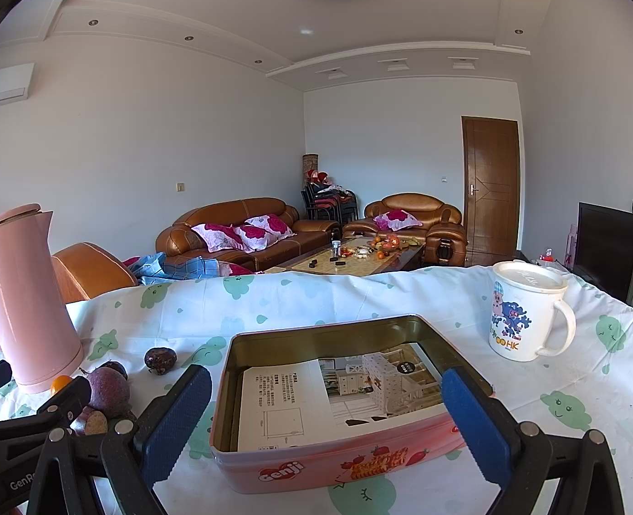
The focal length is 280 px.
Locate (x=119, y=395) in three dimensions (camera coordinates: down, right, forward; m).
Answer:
(0.120, -0.184, 0.186)

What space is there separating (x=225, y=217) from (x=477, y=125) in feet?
12.423

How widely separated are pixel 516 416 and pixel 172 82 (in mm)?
3489

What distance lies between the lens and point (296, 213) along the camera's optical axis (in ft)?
13.039

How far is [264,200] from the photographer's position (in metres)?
3.531

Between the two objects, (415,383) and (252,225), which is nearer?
(415,383)

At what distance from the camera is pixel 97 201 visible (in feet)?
6.136

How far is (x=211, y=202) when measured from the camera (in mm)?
3063

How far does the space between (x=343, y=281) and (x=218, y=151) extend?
325.0 centimetres

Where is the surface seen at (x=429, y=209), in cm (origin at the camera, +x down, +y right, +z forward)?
(-68.8, 154.7, 360.8)

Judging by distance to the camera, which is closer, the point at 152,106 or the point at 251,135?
the point at 152,106

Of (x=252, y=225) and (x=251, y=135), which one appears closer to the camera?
(x=252, y=225)

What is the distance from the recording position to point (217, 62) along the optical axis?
2.793 m

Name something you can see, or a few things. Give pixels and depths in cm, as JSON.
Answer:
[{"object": "mug", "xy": [526, 315], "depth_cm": 22.9}]

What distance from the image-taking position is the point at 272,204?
3.605 meters

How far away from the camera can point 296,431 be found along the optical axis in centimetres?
19.3

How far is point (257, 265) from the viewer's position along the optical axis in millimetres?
2318

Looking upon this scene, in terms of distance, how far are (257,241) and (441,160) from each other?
9.831ft
